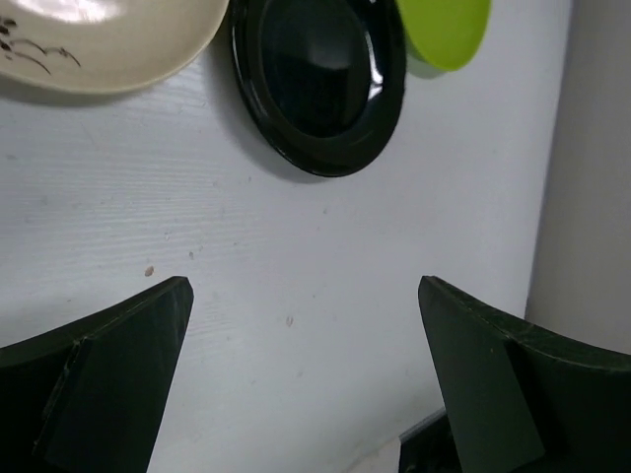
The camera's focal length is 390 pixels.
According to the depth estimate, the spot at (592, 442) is sixty millimetres from the camera.
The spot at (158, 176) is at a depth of one hundred ninety-eight millimetres.
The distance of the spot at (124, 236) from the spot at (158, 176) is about thirty-four millimetres.
